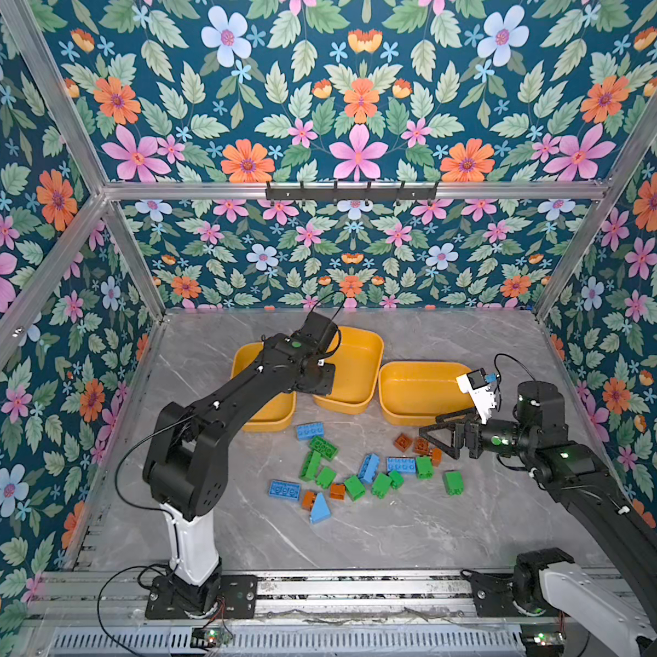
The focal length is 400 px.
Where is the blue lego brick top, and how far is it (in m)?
(307, 431), 0.956 m
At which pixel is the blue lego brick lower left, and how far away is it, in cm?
(292, 492), 86.3 cm
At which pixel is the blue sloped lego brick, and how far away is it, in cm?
(320, 512), 83.0 cm
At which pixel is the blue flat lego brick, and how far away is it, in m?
(401, 465), 0.898 m
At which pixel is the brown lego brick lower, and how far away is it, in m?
(338, 490), 0.875 m
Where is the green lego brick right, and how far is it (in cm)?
(454, 483), 89.1 cm
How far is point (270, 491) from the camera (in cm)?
86.2
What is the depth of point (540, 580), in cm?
64.2
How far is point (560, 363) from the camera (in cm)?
116.2
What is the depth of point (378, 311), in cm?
125.2
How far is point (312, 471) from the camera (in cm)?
88.1
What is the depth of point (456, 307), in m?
1.25
